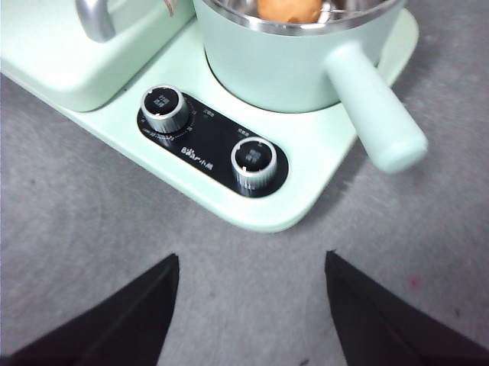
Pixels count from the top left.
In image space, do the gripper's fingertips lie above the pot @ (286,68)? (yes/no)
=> no
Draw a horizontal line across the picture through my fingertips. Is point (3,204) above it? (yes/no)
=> yes
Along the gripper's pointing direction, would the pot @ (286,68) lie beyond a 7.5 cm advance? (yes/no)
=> yes
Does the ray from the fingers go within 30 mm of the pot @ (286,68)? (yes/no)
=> no
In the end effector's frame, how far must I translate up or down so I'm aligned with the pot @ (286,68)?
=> up 6.0 cm
